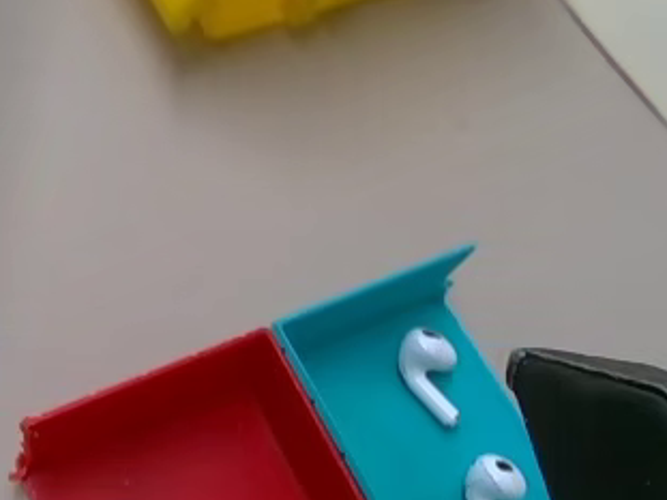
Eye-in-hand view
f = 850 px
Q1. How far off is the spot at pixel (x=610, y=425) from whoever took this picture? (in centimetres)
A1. 9 centimetres.

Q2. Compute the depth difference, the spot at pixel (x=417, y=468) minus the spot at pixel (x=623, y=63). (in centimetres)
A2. -12 centimetres.

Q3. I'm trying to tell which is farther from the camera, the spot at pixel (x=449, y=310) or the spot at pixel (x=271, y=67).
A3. The spot at pixel (x=271, y=67).

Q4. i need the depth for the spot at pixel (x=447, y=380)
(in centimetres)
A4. 26 centimetres.

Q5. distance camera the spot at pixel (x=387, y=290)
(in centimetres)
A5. 25 centimetres.

